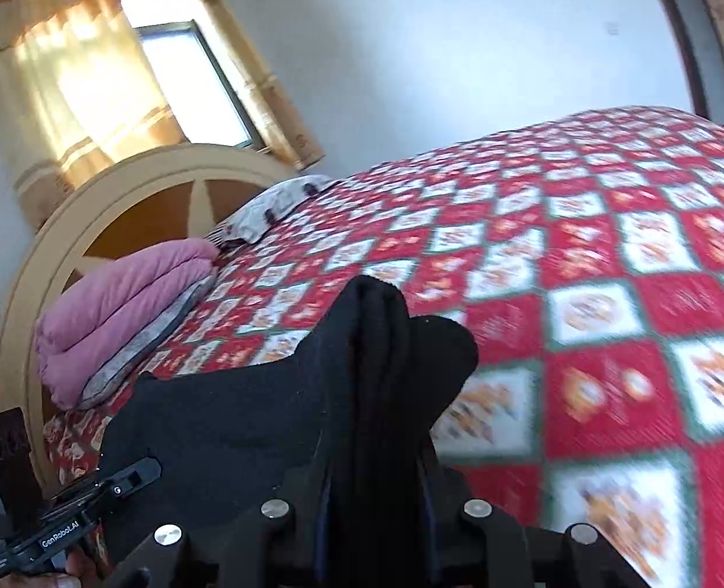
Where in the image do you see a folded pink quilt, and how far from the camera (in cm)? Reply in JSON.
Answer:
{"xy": [118, 319], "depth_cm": 68.5}

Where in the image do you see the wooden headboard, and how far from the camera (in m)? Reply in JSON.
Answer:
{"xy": [95, 220], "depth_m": 0.961}

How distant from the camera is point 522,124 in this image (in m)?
1.88

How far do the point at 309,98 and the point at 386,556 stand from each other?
264.6 cm

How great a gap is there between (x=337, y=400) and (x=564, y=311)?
0.863 ft

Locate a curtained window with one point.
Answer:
(136, 75)

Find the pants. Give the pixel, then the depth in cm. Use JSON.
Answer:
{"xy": [380, 365], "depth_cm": 10.9}

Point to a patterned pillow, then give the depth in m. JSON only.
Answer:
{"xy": [275, 203], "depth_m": 1.257}

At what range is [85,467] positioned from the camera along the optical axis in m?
0.44

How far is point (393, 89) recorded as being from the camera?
6.715ft

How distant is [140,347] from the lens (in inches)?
27.70

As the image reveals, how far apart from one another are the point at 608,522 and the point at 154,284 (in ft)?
3.07

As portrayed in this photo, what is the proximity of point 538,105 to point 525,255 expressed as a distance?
1979 mm

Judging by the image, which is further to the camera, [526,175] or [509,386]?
[526,175]

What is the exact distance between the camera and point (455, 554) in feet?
0.19

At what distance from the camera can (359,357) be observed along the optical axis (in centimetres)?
11.3

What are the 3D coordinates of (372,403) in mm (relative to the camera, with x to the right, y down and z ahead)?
(3, 32, 100)

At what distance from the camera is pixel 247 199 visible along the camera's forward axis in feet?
5.14

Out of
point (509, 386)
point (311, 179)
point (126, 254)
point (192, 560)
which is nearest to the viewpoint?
point (192, 560)

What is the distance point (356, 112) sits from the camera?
221.6cm

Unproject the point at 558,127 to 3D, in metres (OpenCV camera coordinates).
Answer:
(0.659, -0.602, 1.002)

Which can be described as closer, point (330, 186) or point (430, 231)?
point (430, 231)
